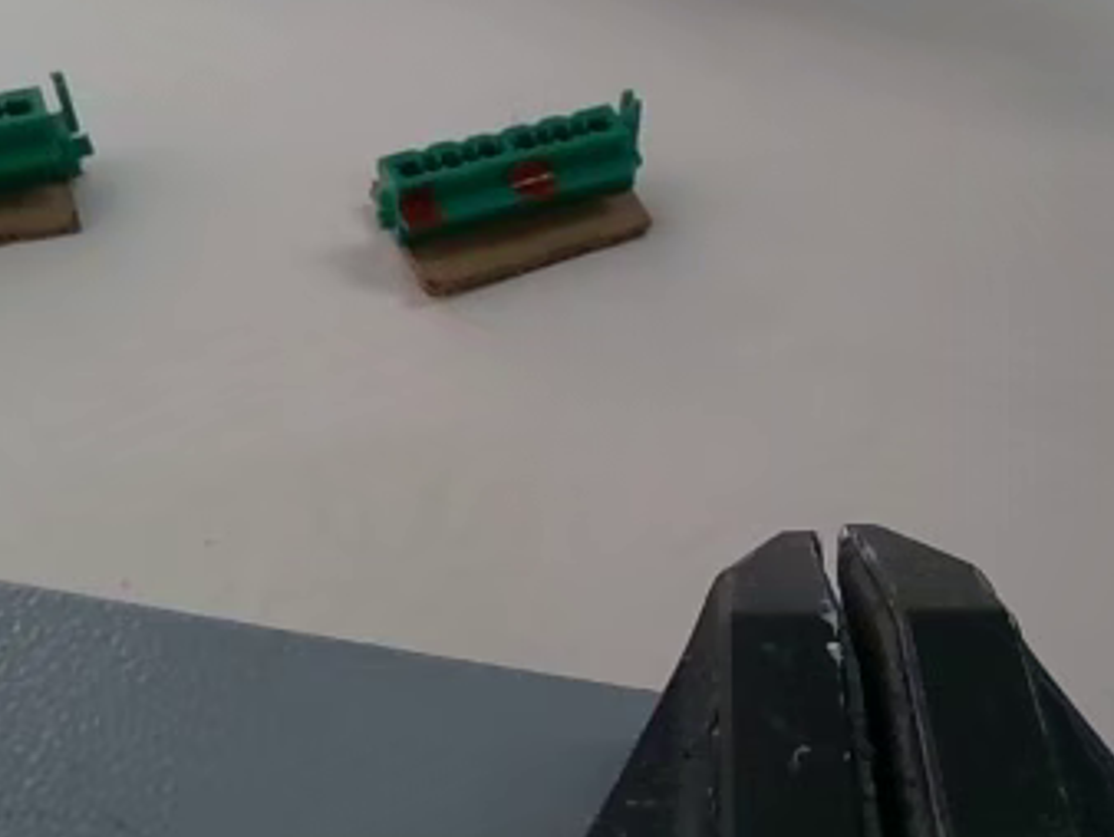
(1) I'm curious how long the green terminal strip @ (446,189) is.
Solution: 0.042 m.
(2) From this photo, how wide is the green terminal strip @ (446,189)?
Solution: 0.012 m.
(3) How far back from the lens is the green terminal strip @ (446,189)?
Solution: 0.192 m.
